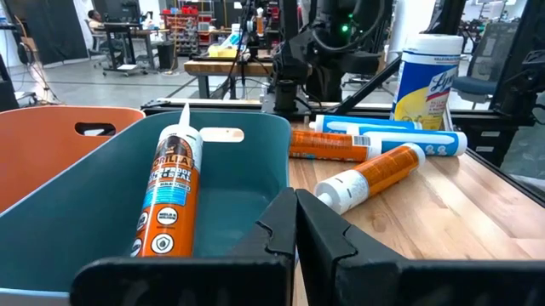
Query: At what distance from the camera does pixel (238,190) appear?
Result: 42.1 centimetres
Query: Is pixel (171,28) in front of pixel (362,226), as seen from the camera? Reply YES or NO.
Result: NO
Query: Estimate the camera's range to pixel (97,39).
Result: 515.5 centimetres
